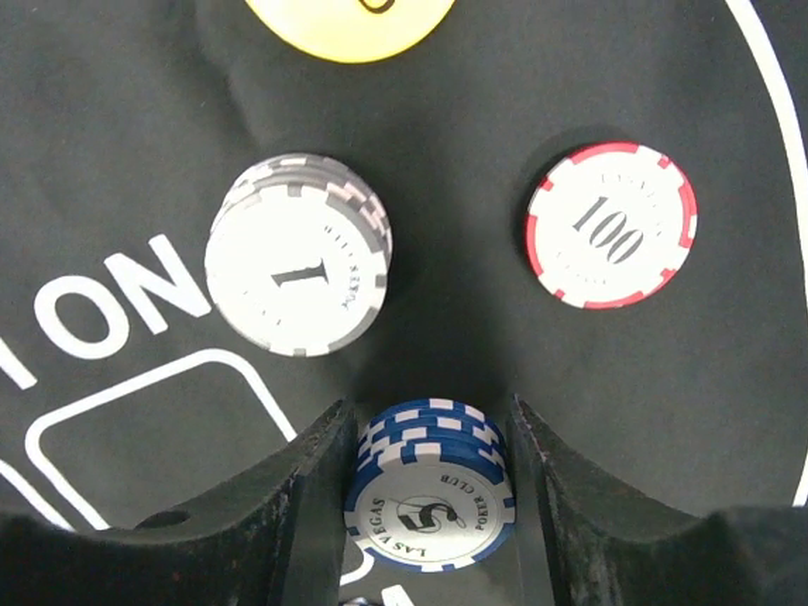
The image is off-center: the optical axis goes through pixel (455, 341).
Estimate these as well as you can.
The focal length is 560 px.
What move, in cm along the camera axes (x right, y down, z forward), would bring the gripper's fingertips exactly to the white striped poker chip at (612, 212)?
[4.3, -5.0, -1.9]
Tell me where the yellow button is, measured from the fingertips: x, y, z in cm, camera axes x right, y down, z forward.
[-1.7, -8.4, -3.4]
